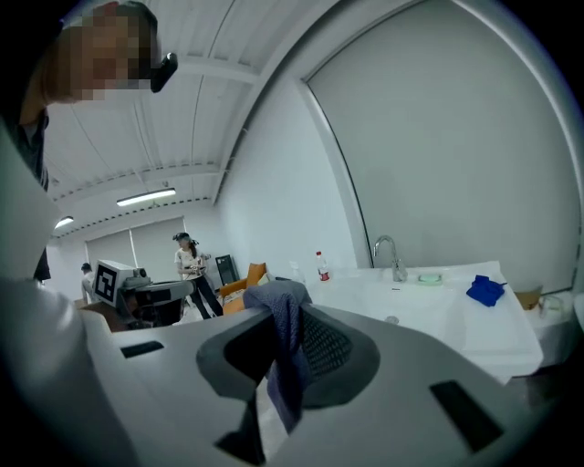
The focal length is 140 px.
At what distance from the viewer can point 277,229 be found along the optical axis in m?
1.50

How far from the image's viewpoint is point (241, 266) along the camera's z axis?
3115 mm

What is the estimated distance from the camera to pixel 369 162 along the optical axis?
786mm

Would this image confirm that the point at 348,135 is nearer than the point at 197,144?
Yes

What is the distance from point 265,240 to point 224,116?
69.40 inches

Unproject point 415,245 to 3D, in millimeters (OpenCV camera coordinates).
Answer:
(748, 67, 676)

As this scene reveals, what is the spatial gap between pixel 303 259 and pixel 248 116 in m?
1.97

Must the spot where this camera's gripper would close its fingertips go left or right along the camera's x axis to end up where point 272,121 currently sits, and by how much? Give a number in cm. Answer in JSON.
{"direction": "left", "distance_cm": 19.8}

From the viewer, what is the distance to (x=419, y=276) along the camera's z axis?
0.51 meters

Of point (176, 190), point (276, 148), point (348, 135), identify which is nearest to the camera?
point (348, 135)

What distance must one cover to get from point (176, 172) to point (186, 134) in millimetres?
832

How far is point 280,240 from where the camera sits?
150.5 centimetres

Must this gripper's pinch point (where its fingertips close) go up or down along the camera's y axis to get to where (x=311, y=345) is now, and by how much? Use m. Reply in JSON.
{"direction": "down", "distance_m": 0.030}

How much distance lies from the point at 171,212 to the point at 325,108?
4.35m

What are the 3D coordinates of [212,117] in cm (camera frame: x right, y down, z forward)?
(-103.5, -151.7, 130.8)

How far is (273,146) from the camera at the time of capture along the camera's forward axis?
1245 mm

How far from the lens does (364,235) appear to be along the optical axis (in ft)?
3.04

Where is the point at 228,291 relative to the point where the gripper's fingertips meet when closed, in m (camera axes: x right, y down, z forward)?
(-1.117, 0.944, 2.097)

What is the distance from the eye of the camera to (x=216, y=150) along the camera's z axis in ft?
6.57

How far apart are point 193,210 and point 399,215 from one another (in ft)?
14.92

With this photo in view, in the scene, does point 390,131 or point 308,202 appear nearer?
point 390,131

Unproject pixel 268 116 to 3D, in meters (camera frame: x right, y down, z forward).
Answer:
(-0.251, -1.251, 1.184)

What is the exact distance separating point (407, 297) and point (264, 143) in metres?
1.76

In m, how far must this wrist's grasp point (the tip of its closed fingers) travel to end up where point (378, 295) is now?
0.68

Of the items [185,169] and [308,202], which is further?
[185,169]

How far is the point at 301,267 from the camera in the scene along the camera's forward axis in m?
1.32

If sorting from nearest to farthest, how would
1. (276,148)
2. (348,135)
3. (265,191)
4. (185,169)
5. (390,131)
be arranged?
(390,131) → (348,135) → (276,148) → (265,191) → (185,169)
